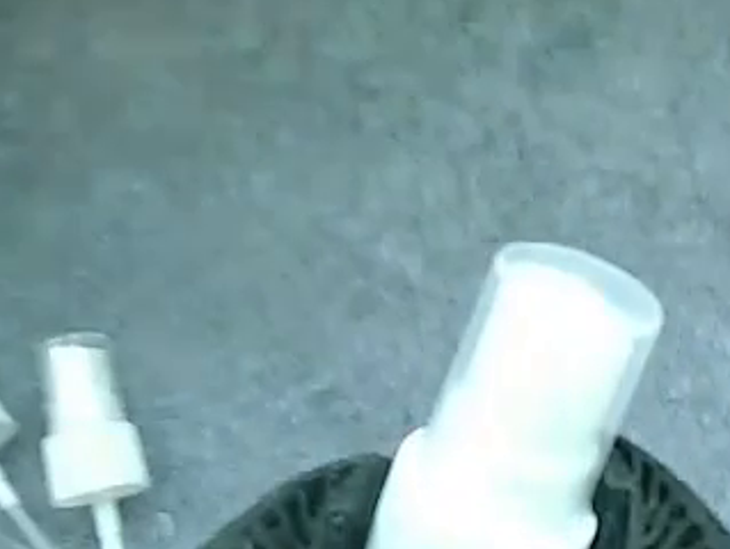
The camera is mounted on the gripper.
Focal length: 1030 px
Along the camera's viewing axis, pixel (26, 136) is 299 millimetres out.
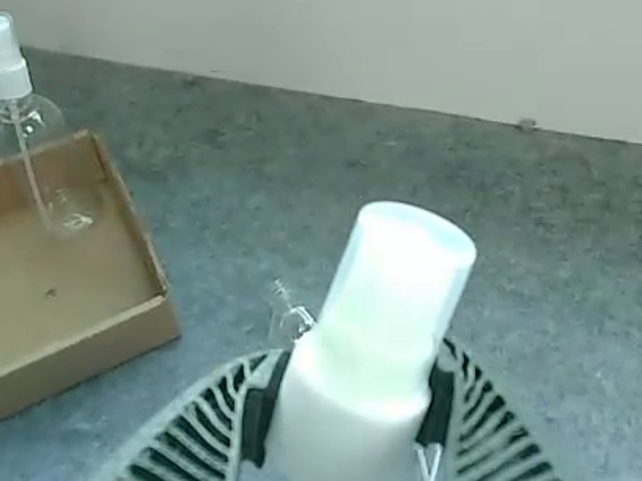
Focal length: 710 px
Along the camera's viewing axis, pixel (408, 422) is 115 millimetres out.
